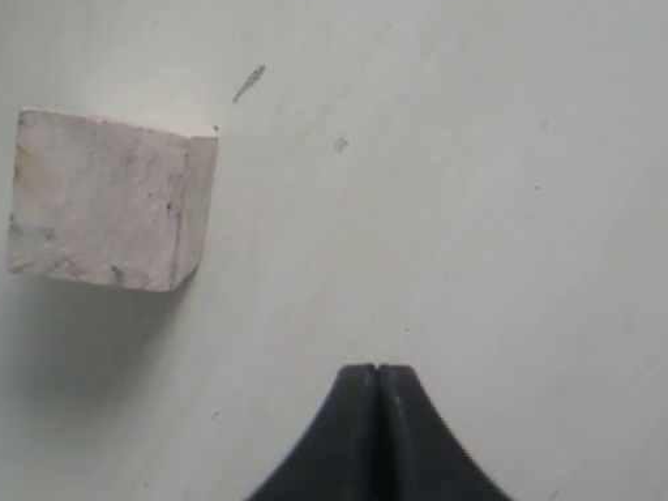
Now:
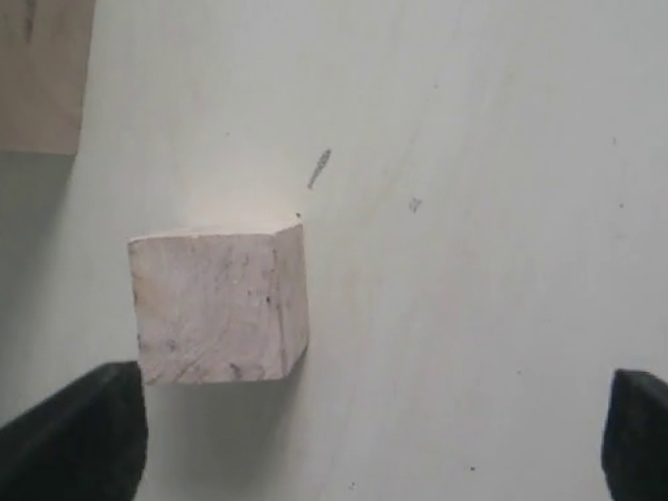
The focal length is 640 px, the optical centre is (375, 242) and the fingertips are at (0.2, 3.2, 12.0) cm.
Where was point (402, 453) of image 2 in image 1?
[274, 389]
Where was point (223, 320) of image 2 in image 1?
[113, 217]
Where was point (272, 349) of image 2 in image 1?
[162, 259]
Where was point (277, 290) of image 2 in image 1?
[180, 198]
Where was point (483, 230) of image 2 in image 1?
[402, 185]
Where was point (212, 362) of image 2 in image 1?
[91, 260]
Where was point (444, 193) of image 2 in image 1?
[371, 140]
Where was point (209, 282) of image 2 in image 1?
[105, 174]
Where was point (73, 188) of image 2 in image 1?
out of view
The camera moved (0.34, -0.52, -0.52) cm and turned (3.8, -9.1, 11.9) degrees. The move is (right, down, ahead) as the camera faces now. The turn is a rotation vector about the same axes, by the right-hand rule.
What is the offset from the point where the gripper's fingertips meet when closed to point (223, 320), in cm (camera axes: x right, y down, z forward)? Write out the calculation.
In image 1: (113, 217)
Lens distortion: small
Without the rotation = (113, 217) rotated by (-3.8, 9.1, -11.9) degrees = (229, 301)
Parallax in y = 301 - 320 = -19 px
Pixels from centre = 301 - 242 = 59 px
Depth = (focal length · move down - pixels from centre · move ahead) / parallax = (640 · (-0.52) - 59 · (-0.52)) / (-19) = (-332.8 - (-30.68)) / (-19) = -302.12 / (-19) = 15.9 cm
Right of the camera = (x - centre x) · depth / focal length = (223 - 375) · 15.9 / 640 = -3.8 cm
Down from the camera = (y - centre y) · depth / focal length = (320 - 242) · 15.9 / 640 = 1.9 cm
Offset = (right, down, depth) - fingertips = (-3.8, 1.9, 15.9) - (0.2, 3.2, 12.0) = (-4.0, -1.3, 3.9) cm
Would closing now pinch that exact spot? no
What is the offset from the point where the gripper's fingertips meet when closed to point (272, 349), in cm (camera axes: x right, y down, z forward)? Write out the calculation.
In image 1: (162, 259)
Lens distortion: small
Without the rotation = (162, 259) rotated by (-3.8, 9.1, -11.9) degrees = (281, 332)
Parallax in y = 332 - 349 = -17 px
Pixels from centre = 332 - 242 = 90 px
Depth = (focal length · move down - pixels from centre · move ahead) / parallax = (640 · (-0.52) - 90 · (-0.52)) / (-17) = (-332.8 - (-46.8)) / (-17) = -286 / (-17) = 16.8 cm
Right of the camera = (x - centre x) · depth / focal length = (272 - 375) · 16.8 / 640 = -2.7 cm
Down from the camera = (y - centre y) · depth / focal length = (349 - 242) · 16.8 / 640 = 2.8 cm
Offset = (right, down, depth) - fingertips = (-2.7, 2.8, 16.8) - (0.2, 3.2, 12.0) = (-2.9, -0.4, 4.8) cm
Would closing now pinch that exact spot? no
